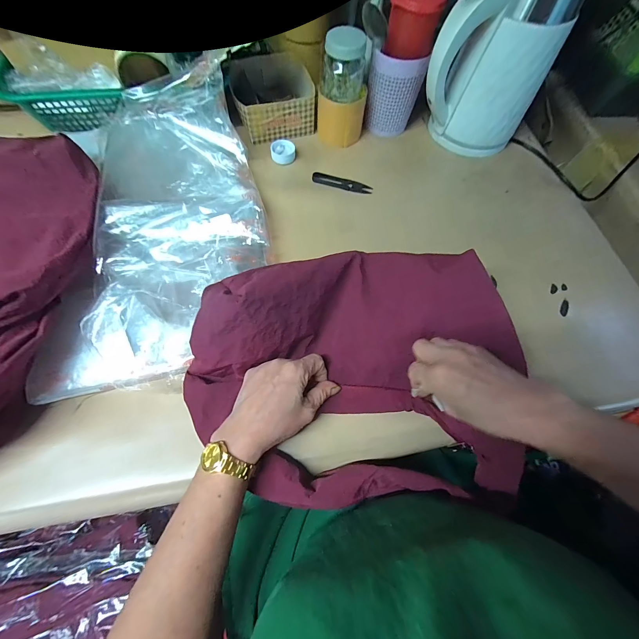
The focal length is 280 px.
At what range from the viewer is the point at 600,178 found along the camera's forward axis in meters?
0.585

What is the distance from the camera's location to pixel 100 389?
0.327 meters

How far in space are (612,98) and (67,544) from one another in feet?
4.208

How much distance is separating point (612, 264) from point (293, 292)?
49.7 centimetres

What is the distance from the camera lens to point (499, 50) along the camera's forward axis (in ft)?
1.315

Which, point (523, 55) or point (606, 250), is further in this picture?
point (606, 250)

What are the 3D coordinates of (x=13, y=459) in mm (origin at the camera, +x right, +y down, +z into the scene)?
(-341, 156, 312)

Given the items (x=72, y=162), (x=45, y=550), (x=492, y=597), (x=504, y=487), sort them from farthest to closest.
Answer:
(x=45, y=550)
(x=72, y=162)
(x=504, y=487)
(x=492, y=597)

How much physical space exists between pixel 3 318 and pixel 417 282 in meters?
0.430

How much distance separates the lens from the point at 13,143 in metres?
0.357

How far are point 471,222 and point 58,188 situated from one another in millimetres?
575

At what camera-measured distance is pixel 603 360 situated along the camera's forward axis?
0.392 meters

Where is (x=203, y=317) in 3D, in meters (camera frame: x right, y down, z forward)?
(-0.115, -0.002, 0.278)

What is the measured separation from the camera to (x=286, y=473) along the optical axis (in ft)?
0.913

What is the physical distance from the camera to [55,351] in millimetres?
321

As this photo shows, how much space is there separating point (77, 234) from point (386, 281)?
0.366 meters

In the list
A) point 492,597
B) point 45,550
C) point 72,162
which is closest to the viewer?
point 492,597

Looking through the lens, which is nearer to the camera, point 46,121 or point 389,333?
point 389,333

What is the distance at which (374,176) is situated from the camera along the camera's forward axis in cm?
49.1

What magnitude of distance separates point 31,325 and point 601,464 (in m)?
0.547

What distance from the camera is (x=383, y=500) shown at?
11.93 inches

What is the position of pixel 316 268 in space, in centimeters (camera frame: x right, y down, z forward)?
(-0.3, -5.8, 31.8)

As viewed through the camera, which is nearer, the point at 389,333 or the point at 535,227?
the point at 389,333
